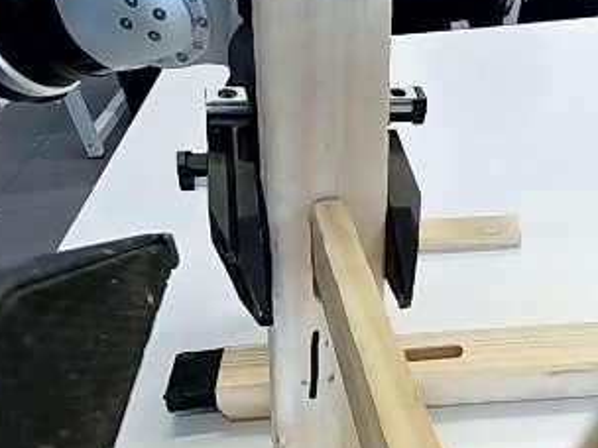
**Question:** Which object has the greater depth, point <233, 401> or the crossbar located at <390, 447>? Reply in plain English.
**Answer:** It would be point <233, 401>.

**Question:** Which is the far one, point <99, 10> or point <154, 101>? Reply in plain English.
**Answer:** Point <154, 101> sits farther back.

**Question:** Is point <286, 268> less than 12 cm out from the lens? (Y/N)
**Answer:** N

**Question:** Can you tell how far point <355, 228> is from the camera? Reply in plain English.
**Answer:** The depth is 16.7 cm.

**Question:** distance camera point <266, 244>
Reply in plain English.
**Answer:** About 18.5 cm from the camera.

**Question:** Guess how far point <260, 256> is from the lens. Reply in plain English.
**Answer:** It's about 18.3 cm away.

